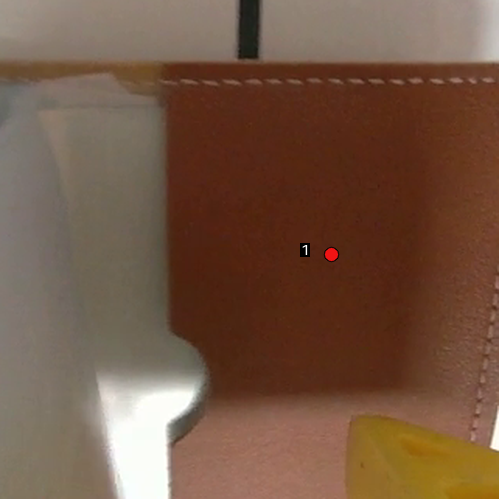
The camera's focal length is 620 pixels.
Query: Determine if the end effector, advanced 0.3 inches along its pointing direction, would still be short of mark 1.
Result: Yes.
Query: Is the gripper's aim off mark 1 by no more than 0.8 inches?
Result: No.
